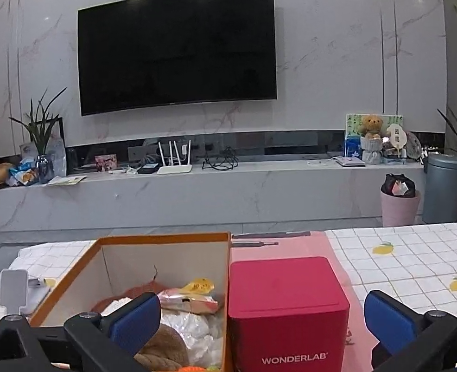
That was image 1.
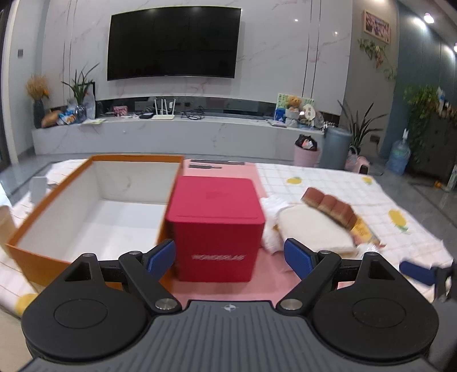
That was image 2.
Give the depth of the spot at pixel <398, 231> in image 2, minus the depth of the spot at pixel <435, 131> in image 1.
-1.60 m
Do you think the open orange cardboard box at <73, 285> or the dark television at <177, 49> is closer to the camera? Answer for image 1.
The open orange cardboard box
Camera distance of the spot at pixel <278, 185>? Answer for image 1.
1.90 m
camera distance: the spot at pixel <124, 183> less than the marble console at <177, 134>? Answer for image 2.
Yep
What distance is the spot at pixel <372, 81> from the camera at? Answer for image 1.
1.97 m
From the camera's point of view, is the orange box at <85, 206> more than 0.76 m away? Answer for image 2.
Nope
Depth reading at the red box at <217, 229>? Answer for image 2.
0.24 m
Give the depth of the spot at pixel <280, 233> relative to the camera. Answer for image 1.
0.77 m
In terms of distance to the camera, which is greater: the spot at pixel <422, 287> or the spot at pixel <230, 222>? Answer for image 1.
The spot at pixel <230, 222>
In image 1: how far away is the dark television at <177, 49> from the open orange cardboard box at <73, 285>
1.75 m
